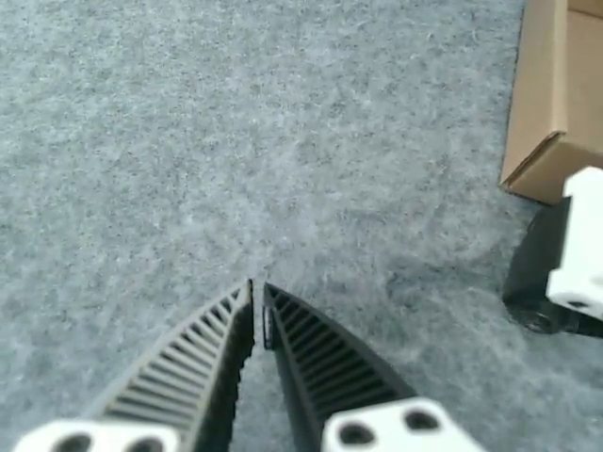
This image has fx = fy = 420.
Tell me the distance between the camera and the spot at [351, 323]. about 0.177 metres
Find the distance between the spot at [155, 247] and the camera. about 0.192 metres
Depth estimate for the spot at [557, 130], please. about 0.173 metres
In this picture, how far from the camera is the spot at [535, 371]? about 0.172 metres
